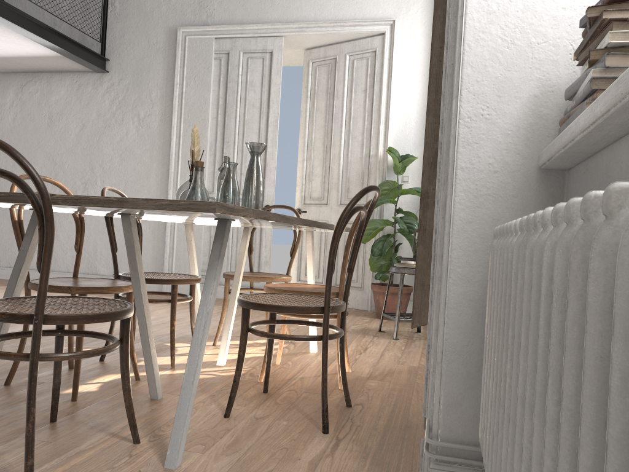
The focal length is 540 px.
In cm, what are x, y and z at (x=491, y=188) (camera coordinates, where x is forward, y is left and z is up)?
(140, -45, 13)

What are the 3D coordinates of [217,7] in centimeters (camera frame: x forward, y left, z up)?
(592, 106, 253)

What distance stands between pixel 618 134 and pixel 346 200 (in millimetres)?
4806

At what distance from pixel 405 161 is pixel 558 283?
14.8 feet

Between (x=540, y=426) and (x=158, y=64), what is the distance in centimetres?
623

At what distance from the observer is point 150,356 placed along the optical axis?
2.16m

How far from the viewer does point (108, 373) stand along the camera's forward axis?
2.59 m

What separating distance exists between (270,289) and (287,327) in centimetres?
103

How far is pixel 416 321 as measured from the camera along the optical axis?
2029 mm

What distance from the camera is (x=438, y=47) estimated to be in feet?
6.75

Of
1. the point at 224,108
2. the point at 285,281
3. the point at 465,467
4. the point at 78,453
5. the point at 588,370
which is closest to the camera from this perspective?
the point at 588,370

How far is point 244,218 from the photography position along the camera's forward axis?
1.69 m

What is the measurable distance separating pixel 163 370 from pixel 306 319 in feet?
6.85

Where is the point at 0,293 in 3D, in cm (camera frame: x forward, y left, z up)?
(521, 300, -50)

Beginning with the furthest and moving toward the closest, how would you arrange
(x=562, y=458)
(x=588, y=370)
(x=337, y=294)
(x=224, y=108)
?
(x=224, y=108) > (x=337, y=294) > (x=562, y=458) > (x=588, y=370)

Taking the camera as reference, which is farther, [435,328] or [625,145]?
[435,328]

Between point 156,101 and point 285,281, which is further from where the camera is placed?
point 156,101

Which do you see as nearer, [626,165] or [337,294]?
[626,165]

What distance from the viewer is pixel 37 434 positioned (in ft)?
5.91

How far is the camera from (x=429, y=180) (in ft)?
6.70

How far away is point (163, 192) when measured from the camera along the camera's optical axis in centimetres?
604

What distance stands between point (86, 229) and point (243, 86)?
2442 millimetres

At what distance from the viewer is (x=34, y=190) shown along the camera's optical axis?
6.43m
